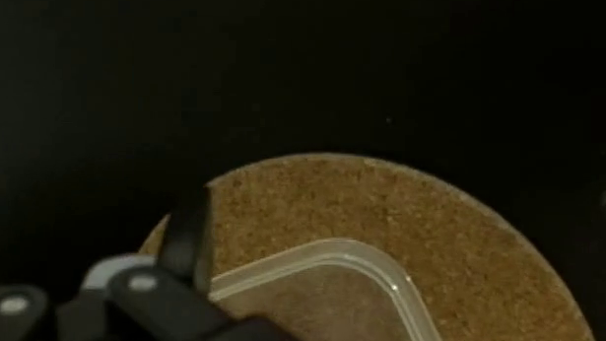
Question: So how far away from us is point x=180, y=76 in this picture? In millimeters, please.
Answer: 262 mm

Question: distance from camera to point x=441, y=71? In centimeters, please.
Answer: 23.6 cm

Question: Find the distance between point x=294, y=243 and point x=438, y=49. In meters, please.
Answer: 0.082 m

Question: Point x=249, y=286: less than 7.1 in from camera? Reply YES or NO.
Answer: NO

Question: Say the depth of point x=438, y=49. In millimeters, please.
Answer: 235 mm

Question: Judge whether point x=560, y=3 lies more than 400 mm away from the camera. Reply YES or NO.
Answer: NO

